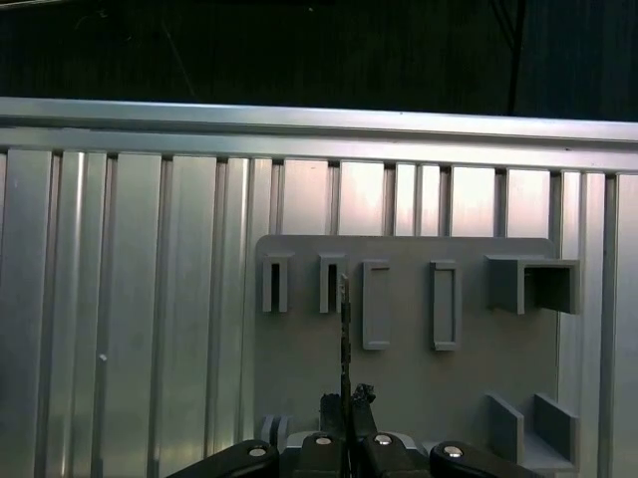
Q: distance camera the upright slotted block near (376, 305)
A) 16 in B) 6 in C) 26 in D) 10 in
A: D
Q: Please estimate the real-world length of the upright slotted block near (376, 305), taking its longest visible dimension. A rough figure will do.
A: 2 in
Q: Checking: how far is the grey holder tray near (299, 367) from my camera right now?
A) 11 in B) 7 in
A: A
